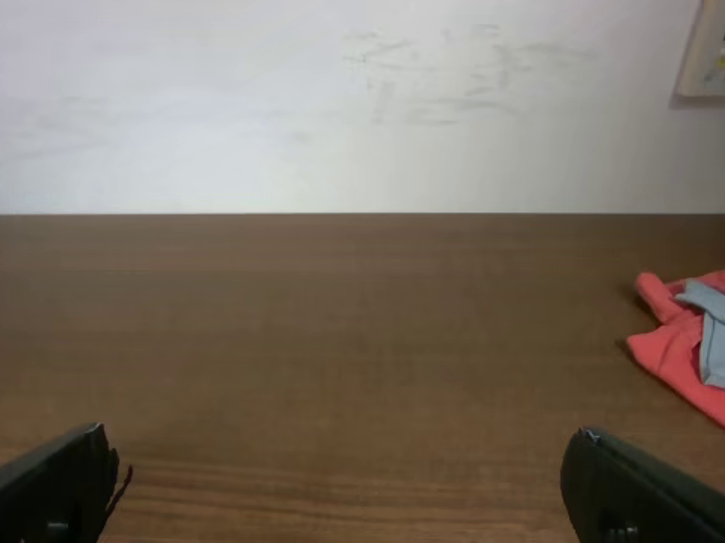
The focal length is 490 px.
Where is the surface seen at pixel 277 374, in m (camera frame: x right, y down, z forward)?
(-0.064, 0.077, 0.363)

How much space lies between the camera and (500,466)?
29.5cm

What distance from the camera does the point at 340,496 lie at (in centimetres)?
27.6

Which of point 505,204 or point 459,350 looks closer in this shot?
point 459,350

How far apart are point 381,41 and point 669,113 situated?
1.090 ft

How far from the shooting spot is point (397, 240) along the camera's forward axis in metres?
0.56

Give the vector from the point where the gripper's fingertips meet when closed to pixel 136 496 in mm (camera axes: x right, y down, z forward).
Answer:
(-124, 95, 179)

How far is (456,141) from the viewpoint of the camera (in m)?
0.58

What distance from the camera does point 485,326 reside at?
417 mm

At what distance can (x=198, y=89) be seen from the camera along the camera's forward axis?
55.1 centimetres

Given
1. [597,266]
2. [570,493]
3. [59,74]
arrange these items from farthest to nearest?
[59,74]
[597,266]
[570,493]

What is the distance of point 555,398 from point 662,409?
6.9cm

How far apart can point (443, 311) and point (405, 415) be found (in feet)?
0.43

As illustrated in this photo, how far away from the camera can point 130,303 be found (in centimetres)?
44.7

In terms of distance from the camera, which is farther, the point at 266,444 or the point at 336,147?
the point at 336,147

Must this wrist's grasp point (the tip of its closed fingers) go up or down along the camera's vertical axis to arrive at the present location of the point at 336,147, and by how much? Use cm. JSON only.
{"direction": "up", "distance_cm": 18.3}

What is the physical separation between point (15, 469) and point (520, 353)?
363 mm

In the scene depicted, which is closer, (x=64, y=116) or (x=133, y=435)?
(x=133, y=435)

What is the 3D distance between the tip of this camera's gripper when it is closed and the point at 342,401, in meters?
0.25

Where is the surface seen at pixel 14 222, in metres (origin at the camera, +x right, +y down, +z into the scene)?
(-0.456, -0.064, 0.615)

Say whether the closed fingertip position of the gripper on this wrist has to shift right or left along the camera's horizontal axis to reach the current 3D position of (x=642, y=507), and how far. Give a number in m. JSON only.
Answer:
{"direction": "right", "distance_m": 0.047}

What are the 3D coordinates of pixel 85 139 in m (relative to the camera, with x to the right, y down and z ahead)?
(-0.340, -0.162, 0.580)

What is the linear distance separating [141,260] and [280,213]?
0.18m

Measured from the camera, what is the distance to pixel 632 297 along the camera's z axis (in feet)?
1.49

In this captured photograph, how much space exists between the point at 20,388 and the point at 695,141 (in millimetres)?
713

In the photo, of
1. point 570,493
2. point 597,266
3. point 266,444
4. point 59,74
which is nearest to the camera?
point 570,493

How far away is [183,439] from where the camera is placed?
31.0 centimetres
